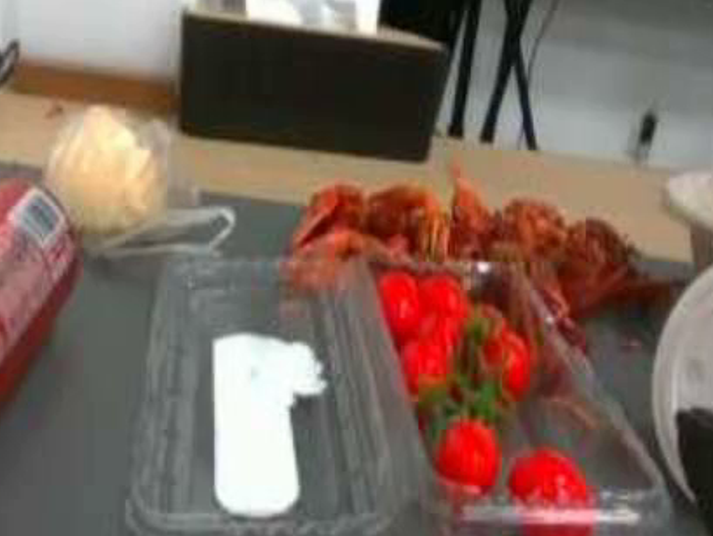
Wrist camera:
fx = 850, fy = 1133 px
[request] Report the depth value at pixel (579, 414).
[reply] Roughly 41.7 centimeters.
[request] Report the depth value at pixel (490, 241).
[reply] Roughly 58.8 centimeters.
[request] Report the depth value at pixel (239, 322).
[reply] Roughly 47.4 centimeters.
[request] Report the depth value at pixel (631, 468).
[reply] Roughly 37.7 centimeters.
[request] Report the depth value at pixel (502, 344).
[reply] Roughly 43.9 centimeters.
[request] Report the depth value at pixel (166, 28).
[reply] Roughly 81.2 centimeters.
